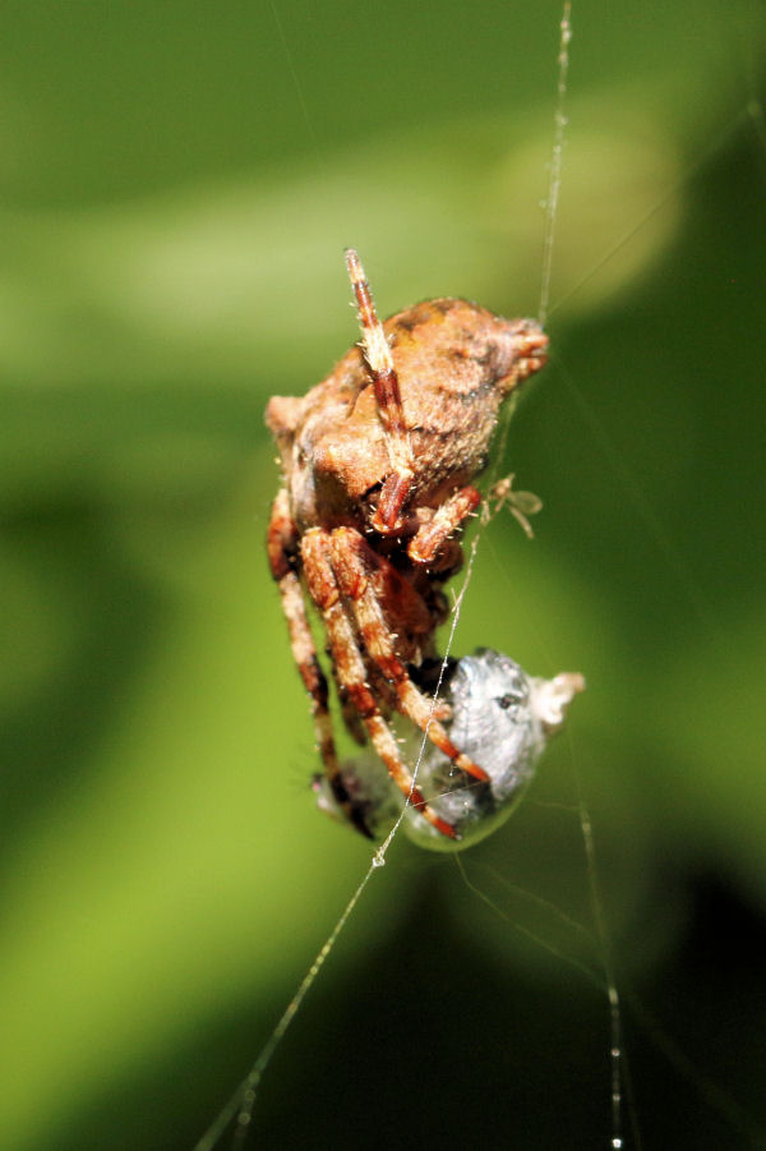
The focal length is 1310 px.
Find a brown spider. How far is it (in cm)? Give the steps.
Location: (388, 510)
Opposite edges: (347, 816), (429, 300)
Apparent size = √((429 − 347)² + (816 − 300)²) = 522 px
Physical size ≈ 1.7 cm
Distance from the camera = focal length × physical size / apparent size = 1310 × 1.7 / 522 = 4.3 cm
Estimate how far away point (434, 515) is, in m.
0.043
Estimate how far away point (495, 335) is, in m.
0.043
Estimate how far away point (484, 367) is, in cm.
4.3
